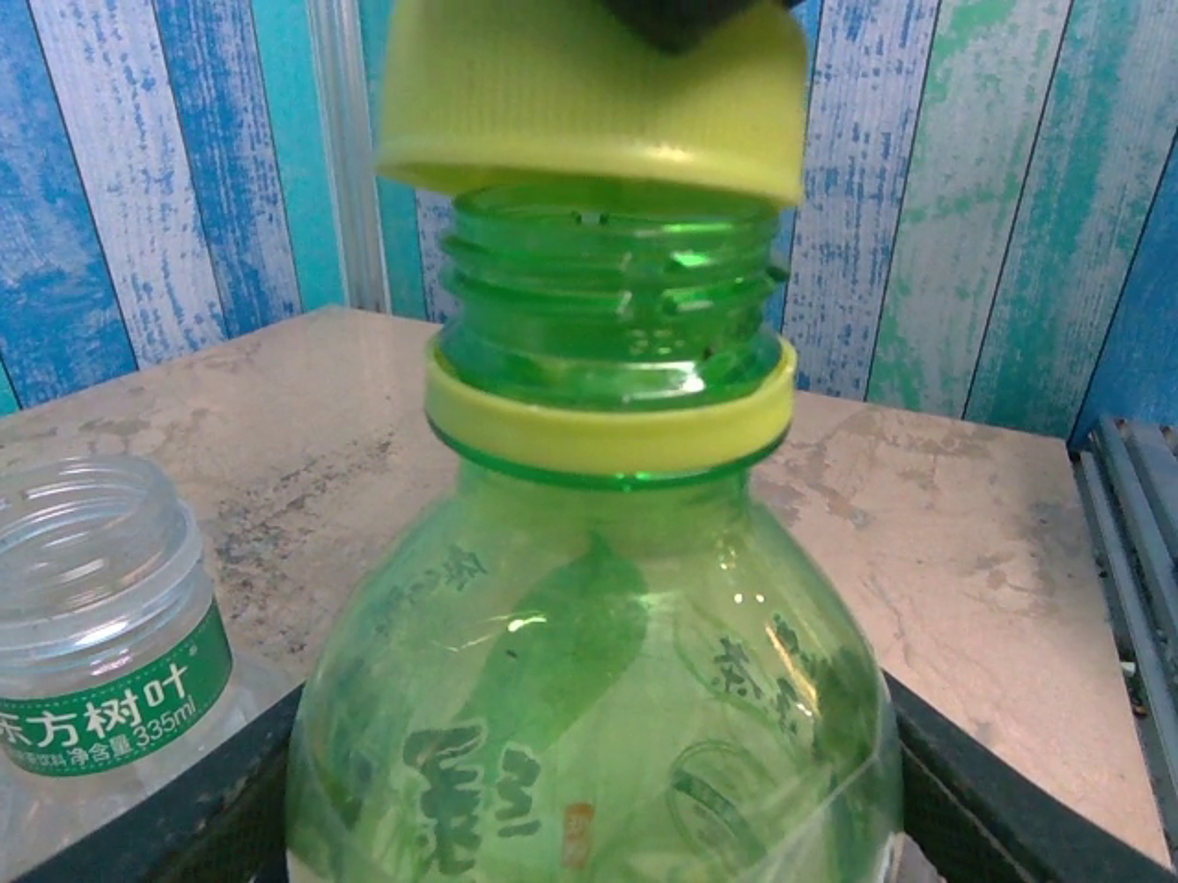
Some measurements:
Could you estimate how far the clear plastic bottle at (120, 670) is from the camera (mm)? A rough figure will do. Around 121 millimetres
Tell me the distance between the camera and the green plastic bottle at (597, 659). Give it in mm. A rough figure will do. Around 59 millimetres
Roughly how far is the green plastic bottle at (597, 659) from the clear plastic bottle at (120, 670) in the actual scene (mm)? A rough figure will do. Around 104 millimetres
